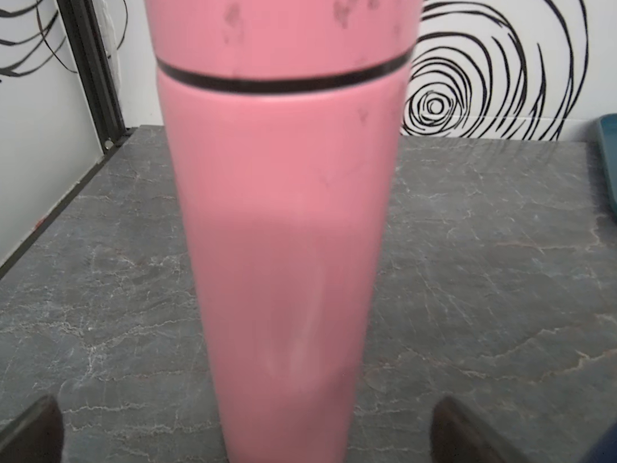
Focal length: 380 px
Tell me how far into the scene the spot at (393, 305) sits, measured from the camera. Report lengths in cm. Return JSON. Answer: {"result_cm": 28.5}
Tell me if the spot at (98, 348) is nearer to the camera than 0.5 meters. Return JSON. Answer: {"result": true}
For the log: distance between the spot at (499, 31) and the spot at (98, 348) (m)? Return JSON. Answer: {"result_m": 0.491}
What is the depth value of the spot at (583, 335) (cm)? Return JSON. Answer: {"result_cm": 27.8}
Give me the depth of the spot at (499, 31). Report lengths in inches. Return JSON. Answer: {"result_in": 17.4}
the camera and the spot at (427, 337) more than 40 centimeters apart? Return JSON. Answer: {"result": false}
